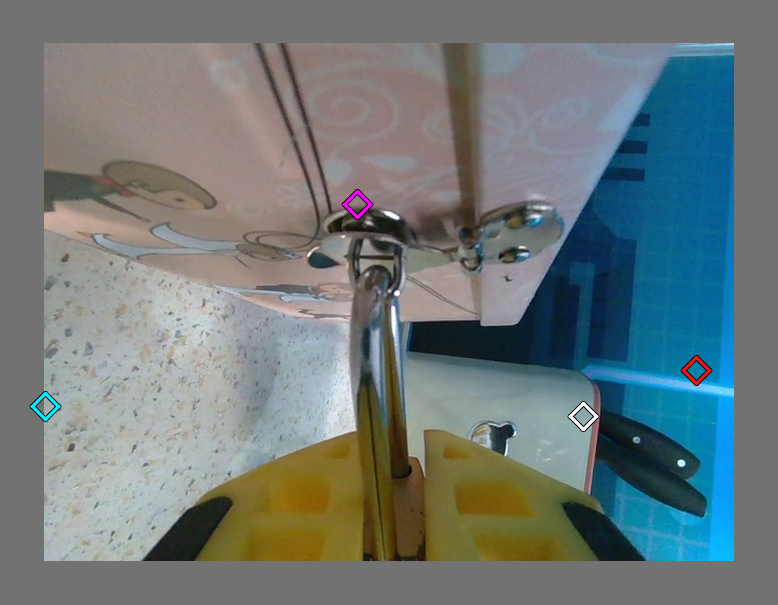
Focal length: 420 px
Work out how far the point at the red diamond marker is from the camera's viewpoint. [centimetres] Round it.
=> 55 cm
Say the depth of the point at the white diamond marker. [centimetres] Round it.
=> 35 cm
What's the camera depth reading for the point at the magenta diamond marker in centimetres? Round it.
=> 6 cm
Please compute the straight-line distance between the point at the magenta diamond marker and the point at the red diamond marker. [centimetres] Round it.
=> 65 cm
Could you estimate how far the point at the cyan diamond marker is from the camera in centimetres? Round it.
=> 10 cm
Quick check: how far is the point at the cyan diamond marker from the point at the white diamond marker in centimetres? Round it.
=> 36 cm
